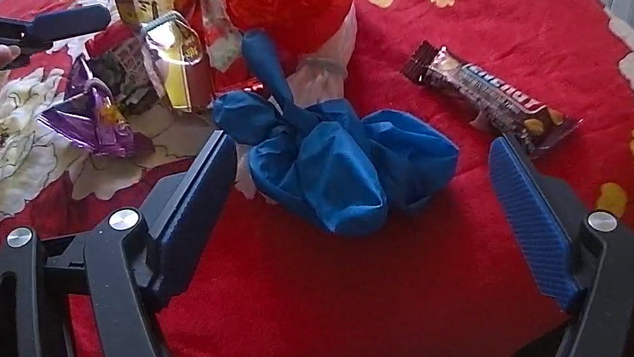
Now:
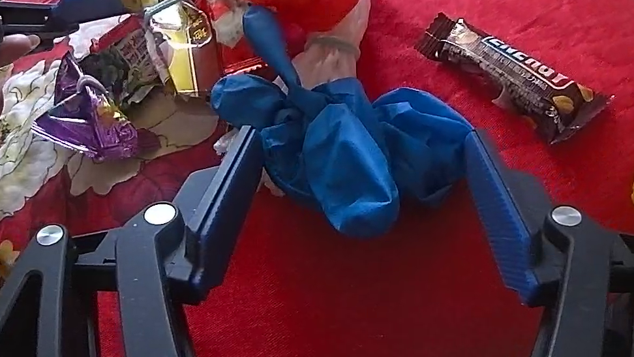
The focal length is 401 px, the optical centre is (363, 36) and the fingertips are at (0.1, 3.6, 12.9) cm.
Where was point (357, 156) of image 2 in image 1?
[351, 166]
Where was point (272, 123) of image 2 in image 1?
[268, 137]
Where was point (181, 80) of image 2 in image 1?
[175, 96]
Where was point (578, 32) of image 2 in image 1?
[553, 61]
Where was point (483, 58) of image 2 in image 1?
[462, 84]
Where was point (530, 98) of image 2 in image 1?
[504, 121]
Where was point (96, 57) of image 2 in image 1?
[95, 62]
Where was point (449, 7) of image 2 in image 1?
[433, 34]
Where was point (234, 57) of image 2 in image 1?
[232, 75]
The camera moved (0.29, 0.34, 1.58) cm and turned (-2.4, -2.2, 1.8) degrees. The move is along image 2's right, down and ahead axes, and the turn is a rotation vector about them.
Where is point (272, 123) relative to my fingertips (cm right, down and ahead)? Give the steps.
Match in image 1: (268, 137)
Lens distortion: too large to triangulate
Depth ≈ 12.5 cm
Right of the camera = (x − centre x) × depth ÷ focal length = (272 − 363) × 12.5 ÷ 401 = -2.8 cm
Down from the camera = (y − centre y) × depth ÷ focal length = (123 − 36) × 12.5 ÷ 401 = 2.7 cm
Offset = (right, down, depth) − fingertips = (-2.8, 2.7, 12.5) − (0.1, 3.6, 12.9) = (-2.9, -0.9, -0.4) cm
Between the fingers? maybe
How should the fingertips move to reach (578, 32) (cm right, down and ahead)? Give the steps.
Match in image 1: (553, 61)
Lens distortion: too large to triangulate
Depth ≈ 16.3 cm
Right of the camera ≈ 9.7 cm
Down from the camera ≈ -0.1 cm
Offset = (right, down, depth) − fingertips = (9.7, -0.1, 16.3) − (0.1, 3.6, 12.9) = (9.6, -3.7, 3.4) cm
Between the fingers? no
